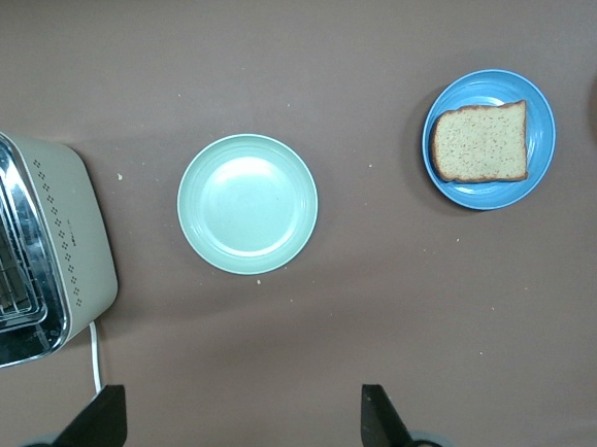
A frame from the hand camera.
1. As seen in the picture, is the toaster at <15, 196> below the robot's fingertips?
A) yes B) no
B) no
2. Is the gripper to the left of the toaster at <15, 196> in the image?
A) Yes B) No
B) No
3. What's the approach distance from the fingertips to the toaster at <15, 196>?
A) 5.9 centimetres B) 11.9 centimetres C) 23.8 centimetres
C) 23.8 centimetres
